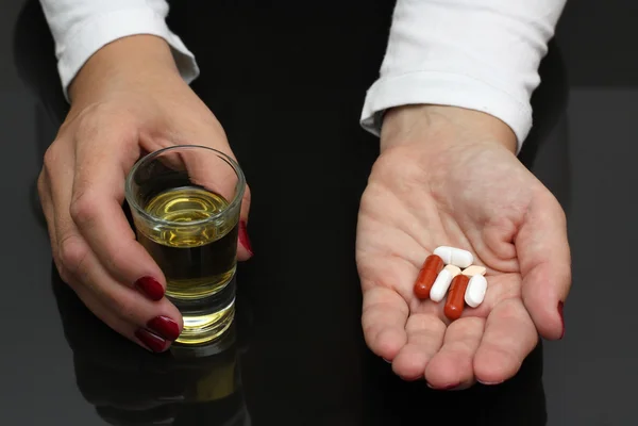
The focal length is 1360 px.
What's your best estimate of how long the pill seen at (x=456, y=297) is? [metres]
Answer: 0.019 meters
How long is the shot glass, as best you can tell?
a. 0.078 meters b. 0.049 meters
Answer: a. 0.078 meters
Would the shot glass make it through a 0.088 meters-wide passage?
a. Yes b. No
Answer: a. Yes
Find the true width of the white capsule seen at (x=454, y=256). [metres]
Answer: 0.007 meters
